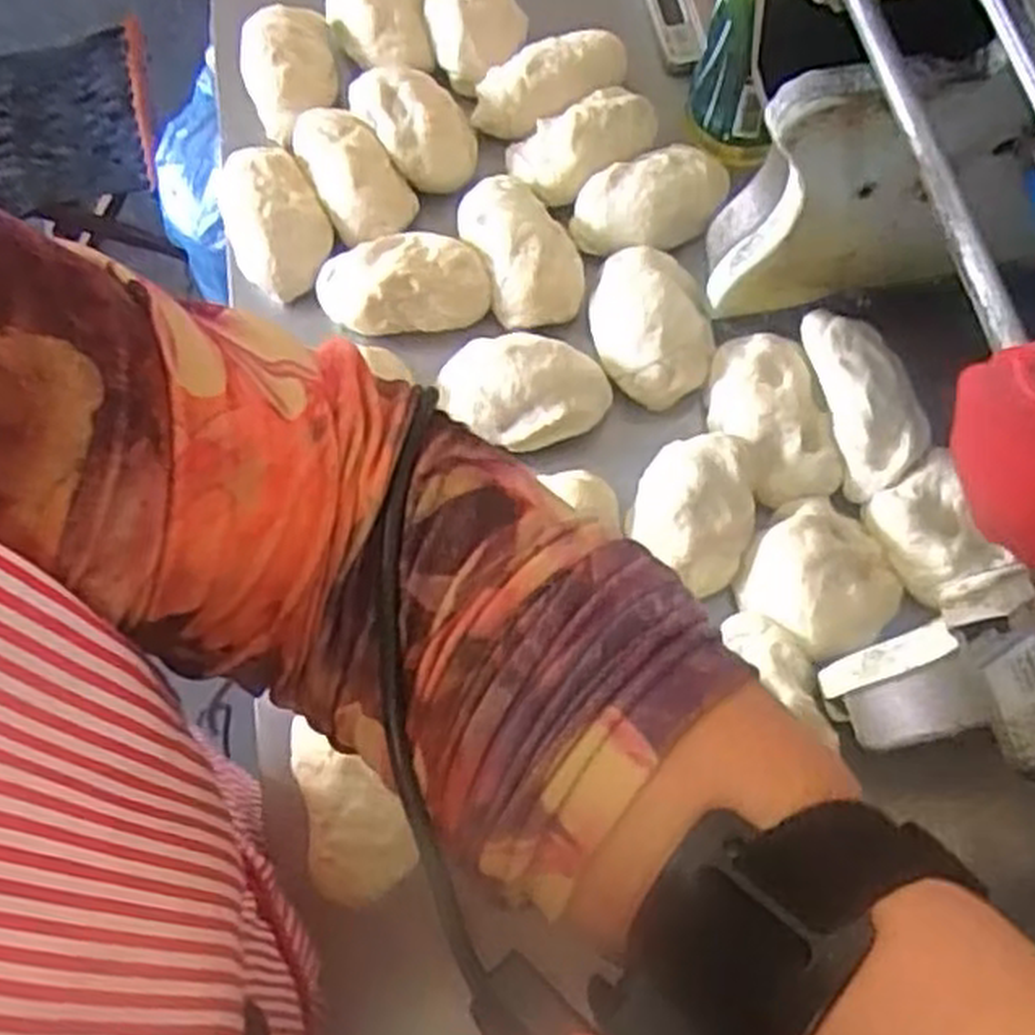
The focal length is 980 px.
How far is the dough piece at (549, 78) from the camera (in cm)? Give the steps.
Endpoints: (471, 124), (622, 42)
Real size ≈ 10.7 cm
Size in the image = √((622 - 471)² + (124 - 42)²) = 172 px
Distance = focal length × real size / size in the image = 980 × 10.7 / 172 = 61.0 cm
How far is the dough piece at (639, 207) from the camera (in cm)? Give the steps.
Endpoints: (570, 233), (729, 176)
Real size ≈ 9.9 cm
Size in the image = √((729 - 570)² + (233 - 176)²) = 169 px
Distance = focal length × real size / size in the image = 980 × 9.9 / 169 = 57.4 cm
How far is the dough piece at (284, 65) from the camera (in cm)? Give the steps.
Endpoints: (283, 3), (283, 145)
Real size ≈ 9.1 cm
Size in the image = 145 - 3 = 142 px
Distance = focal length × real size / size in the image = 980 × 9.1 / 142 = 62.8 cm
